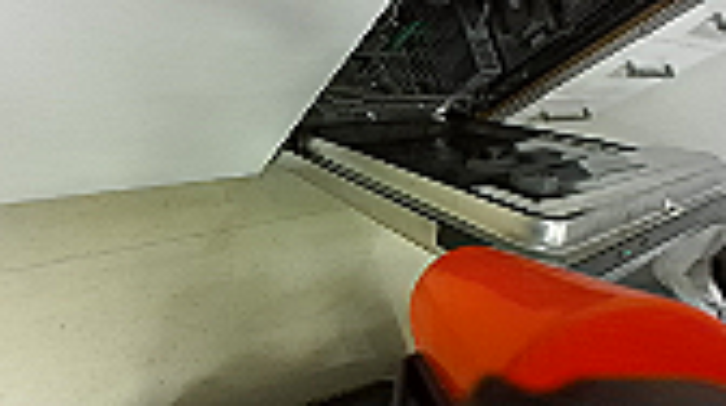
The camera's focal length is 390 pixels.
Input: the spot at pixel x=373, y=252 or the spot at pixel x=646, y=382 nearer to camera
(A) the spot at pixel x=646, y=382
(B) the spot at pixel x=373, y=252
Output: (A) the spot at pixel x=646, y=382
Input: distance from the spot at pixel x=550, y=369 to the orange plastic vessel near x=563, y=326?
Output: 1 cm
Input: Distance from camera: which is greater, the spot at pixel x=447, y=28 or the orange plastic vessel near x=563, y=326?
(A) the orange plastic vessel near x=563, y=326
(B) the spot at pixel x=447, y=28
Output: (B) the spot at pixel x=447, y=28
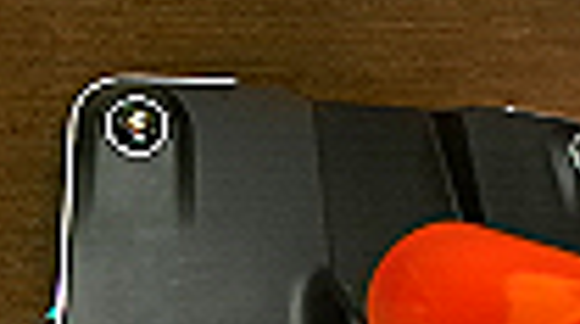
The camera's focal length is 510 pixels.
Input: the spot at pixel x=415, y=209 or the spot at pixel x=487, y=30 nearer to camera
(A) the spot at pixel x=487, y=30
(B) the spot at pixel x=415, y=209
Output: (B) the spot at pixel x=415, y=209
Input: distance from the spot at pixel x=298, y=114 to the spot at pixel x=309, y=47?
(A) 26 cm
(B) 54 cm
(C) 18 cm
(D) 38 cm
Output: (C) 18 cm
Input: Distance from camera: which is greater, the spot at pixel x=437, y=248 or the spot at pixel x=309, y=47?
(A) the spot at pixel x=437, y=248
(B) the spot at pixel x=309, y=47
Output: (B) the spot at pixel x=309, y=47
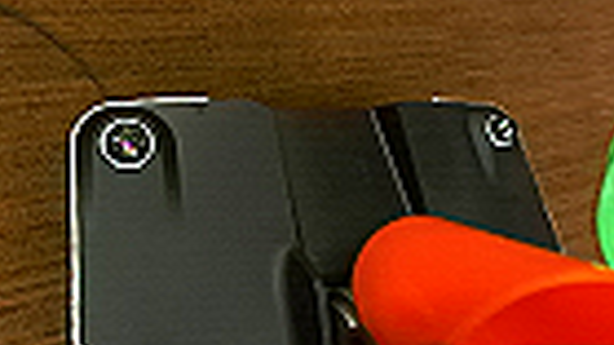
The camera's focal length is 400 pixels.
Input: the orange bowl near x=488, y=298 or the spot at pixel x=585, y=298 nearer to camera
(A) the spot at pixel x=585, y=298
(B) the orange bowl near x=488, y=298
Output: (B) the orange bowl near x=488, y=298
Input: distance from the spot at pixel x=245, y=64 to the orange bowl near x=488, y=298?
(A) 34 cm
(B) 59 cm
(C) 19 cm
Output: (B) 59 cm
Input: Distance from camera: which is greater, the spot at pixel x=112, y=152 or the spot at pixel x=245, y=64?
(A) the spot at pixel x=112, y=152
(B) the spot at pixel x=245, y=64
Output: (B) the spot at pixel x=245, y=64
